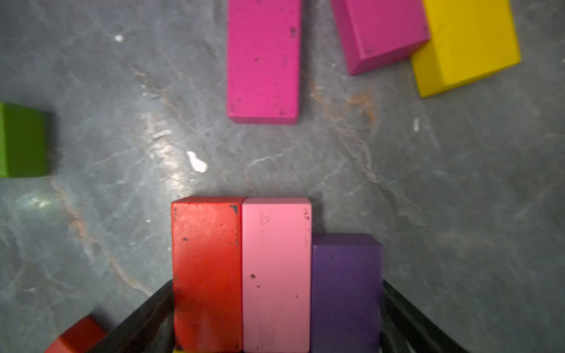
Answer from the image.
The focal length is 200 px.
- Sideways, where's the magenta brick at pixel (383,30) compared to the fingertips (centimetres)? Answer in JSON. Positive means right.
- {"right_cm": 4}
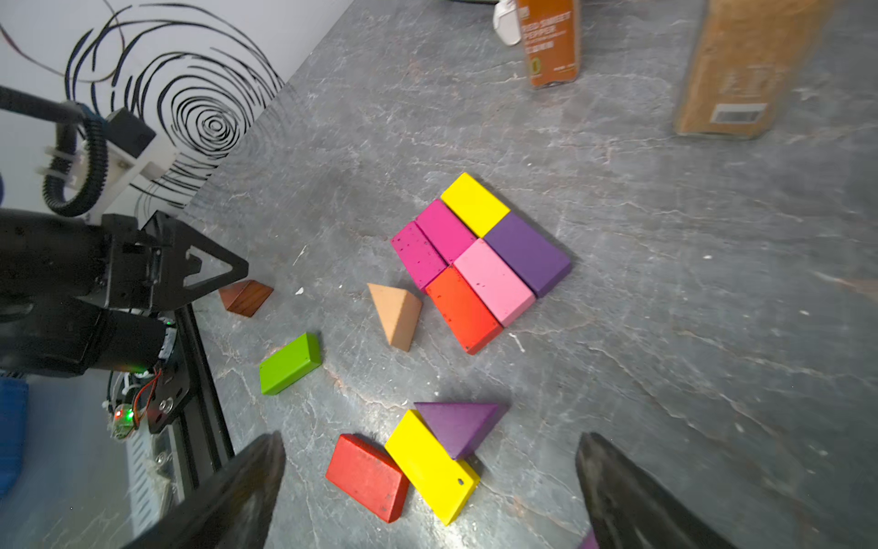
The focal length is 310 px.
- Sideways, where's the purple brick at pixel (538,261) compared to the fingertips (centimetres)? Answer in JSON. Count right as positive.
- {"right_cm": 7}
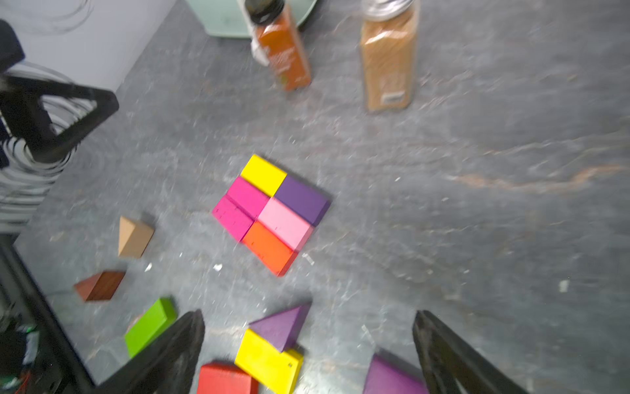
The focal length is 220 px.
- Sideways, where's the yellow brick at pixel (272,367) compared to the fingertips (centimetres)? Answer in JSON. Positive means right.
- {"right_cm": -3}
